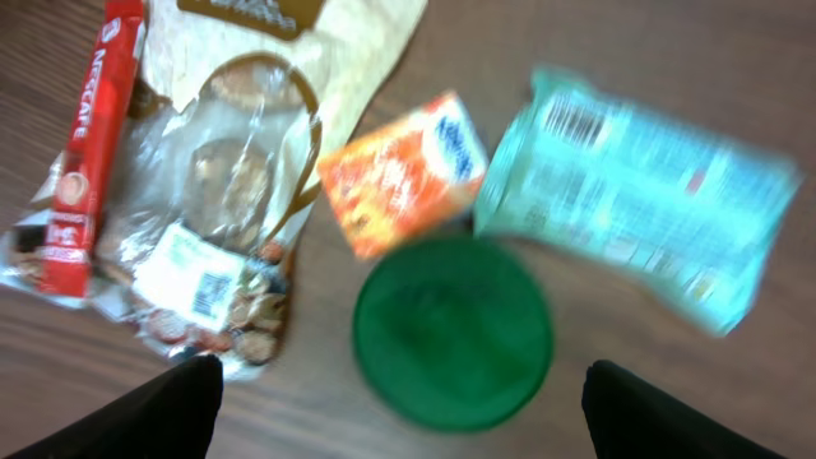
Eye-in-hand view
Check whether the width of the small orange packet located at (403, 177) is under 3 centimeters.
No.
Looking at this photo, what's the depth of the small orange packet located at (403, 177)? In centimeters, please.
19.2 centimeters.
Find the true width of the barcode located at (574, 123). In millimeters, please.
16 millimeters.
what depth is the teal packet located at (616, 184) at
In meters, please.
0.180 meters.
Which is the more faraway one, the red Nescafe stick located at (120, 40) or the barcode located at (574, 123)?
The red Nescafe stick.
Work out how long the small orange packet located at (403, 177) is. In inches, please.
3.0 inches.
